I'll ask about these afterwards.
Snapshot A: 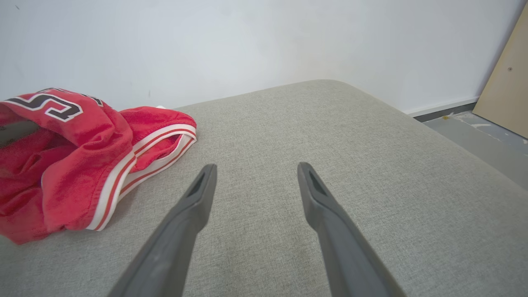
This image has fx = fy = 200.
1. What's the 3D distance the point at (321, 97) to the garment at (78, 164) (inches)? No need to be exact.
Straight line: 15 inches.
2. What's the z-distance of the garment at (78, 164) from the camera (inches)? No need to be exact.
Approximately 7 inches.
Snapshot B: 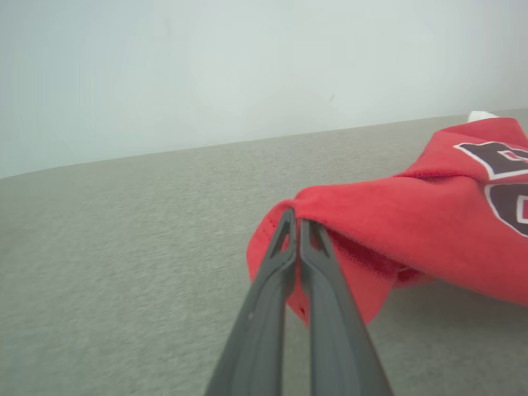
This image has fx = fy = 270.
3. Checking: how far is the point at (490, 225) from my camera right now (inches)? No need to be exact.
The camera is 5 inches from the point at (490, 225).
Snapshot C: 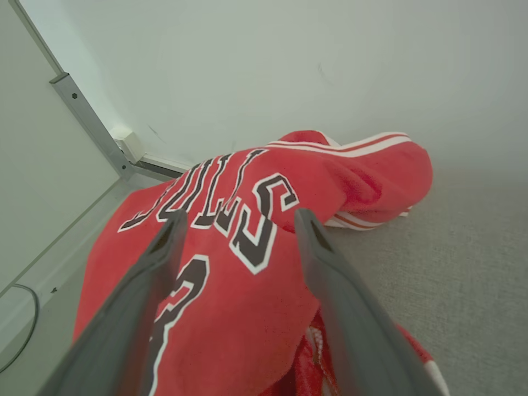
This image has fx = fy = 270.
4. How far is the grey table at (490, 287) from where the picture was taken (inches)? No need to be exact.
Maybe 8 inches.
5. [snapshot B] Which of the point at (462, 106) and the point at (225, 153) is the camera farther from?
The point at (462, 106) is the farther one.
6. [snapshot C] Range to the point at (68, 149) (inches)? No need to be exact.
23 inches or so.
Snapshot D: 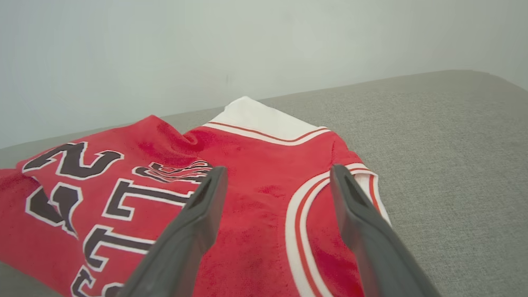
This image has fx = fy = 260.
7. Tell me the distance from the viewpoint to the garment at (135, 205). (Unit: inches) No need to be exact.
It's 7 inches away.
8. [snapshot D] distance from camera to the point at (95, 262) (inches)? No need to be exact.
About 7 inches from the camera.
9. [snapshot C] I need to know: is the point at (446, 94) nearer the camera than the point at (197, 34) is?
Yes
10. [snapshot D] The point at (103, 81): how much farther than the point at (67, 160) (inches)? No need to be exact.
Close to 16 inches.
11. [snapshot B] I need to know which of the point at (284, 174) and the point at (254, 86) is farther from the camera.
That's the point at (254, 86).
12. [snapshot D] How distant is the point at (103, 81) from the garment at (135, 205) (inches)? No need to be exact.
Roughly 22 inches.
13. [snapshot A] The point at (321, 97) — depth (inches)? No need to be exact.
Roughly 15 inches.
